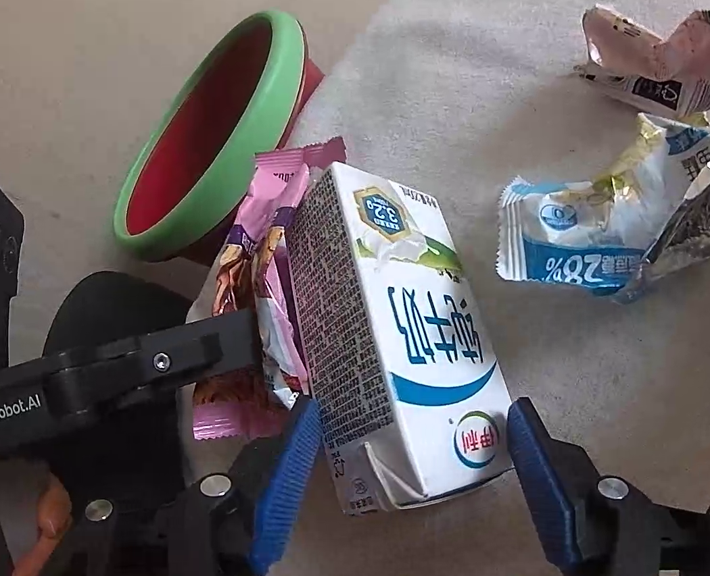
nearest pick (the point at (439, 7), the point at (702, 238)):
The point at (702, 238)
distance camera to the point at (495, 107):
18 cm
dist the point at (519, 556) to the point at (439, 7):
30 cm
